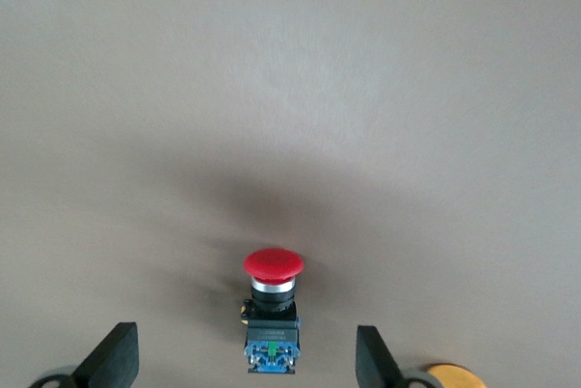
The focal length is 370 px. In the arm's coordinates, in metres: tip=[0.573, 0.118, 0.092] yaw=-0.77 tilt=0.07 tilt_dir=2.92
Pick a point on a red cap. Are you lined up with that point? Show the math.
Red cap: at (274, 266)
Going straight down, the gripper lands at: (262, 280)
Offset right in the picture ≈ 0.007 m
Offset up in the picture ≈ 0.007 m
Picture right, in the arm's axes = (cos(yaw), sin(yaw)) = (cos(-0.77), sin(-0.77)) = (0.718, -0.696)
Picture up, in the arm's axes = (-sin(yaw), cos(yaw)) = (0.696, 0.718)
Move = offset right · picture right + offset up · picture up = 0.007 · (0.718, -0.696) + 0.007 · (0.696, 0.718) = (0.010, 0.000) m
Target = tip + move = (0.573, 0.118) + (0.010, 0.000) = (0.583, 0.118) m
Distance to move = √(0.010² + 0.000²) = 0.010 m
Lined up (within 0.02 m)? 0.010 < 0.02, so yes
